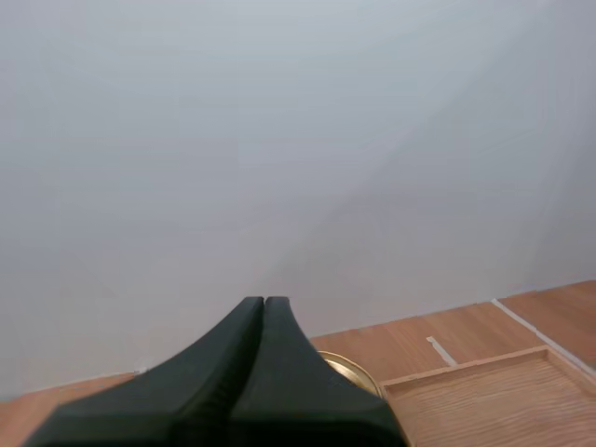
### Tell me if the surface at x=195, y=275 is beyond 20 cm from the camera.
Yep

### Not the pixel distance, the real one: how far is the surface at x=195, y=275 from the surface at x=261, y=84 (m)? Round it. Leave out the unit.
0.28

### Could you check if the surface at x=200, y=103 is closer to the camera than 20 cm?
Nope

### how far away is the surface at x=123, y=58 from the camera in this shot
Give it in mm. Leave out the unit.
399

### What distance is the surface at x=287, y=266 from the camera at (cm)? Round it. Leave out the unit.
55

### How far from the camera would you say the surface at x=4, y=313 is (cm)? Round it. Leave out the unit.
48

